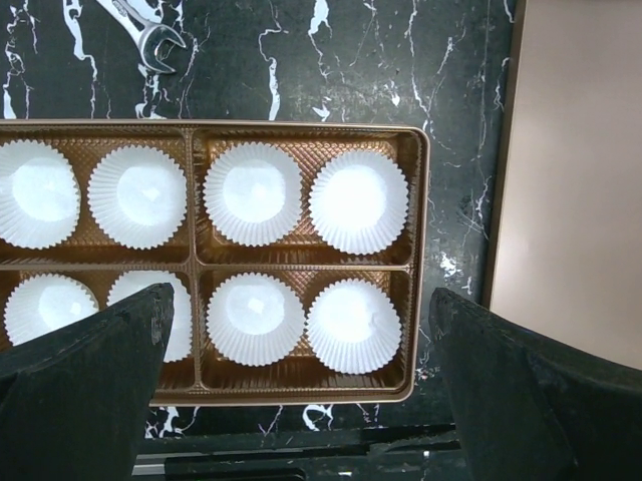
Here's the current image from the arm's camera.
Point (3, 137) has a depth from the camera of 29 centimetres.
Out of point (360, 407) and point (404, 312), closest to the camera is point (404, 312).
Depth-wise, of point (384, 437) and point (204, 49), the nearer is point (204, 49).
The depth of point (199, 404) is 31 centimetres.
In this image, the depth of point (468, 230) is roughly 36 centimetres.
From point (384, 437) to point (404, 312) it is 14 centimetres.
